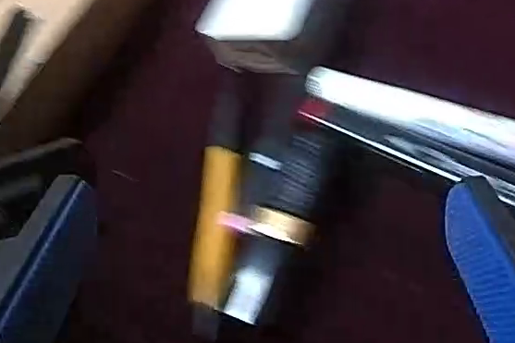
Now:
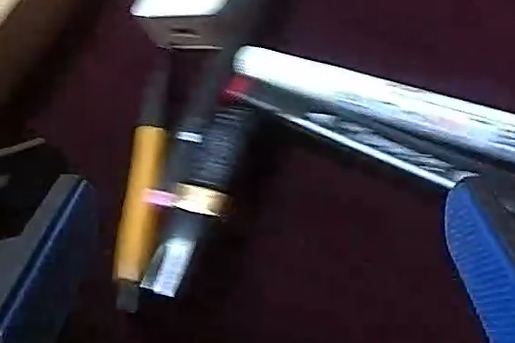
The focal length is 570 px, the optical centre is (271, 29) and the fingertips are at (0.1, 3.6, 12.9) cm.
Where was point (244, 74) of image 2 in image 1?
[319, 97]
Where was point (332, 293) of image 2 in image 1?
[415, 320]
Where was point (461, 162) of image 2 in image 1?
out of view
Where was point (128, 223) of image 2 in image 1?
[202, 246]
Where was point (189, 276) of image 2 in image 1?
[269, 304]
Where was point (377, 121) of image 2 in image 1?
[456, 147]
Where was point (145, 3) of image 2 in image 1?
[212, 22]
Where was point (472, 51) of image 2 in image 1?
out of view
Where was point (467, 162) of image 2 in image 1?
out of view
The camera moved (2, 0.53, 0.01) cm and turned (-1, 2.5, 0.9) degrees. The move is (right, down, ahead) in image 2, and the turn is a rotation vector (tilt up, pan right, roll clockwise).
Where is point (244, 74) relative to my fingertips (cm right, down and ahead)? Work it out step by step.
Same point in image 1: (319, 97)
Lens distortion: small
With the camera's turn undone = (319, 97) rotated by (1, -2.5, -0.9) degrees = (295, 86)
Parallax in x = 295 - 244 = 51 px
Pixels from centre = 295 - 271 = 24 px
Depth = (focal length × move right - pixels from centre × move ahead) / parallax = (570 × 2 - 24 × 0.01) / 51 = (1140 - 0.24) / 51 = 1139.76 / 51 = 22.3 cm
Right of the camera = (x - centre x) × depth / focal length = (244 - 271) × 22.3 / 570 = -1.1 cm
Down from the camera = (y - centre y) × depth / focal length = (74 - 29) × 22.3 / 570 = 1.8 cm
Offset = (right, down, depth) - fingertips = (-1.1, 1.8, 22.3) - (0.1, 3.6, 12.9) = (-1.2, -1.8, 9.4) cm
Between the fingers? no
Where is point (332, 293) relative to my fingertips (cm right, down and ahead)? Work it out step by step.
Same point in image 1: (415, 320)
Lens distortion: too large to triangulate
Estimated depth ≈ 15.8 cm
Right of the camera ≈ 1.8 cm
Down from the camera ≈ 8.0 cm
Offset = (right, down, depth) - fingertips = (1.8, 8.0, 15.8) - (0.1, 3.6, 12.9) = (1.7, 4.4, 2.9) cm
Between the fingers? no
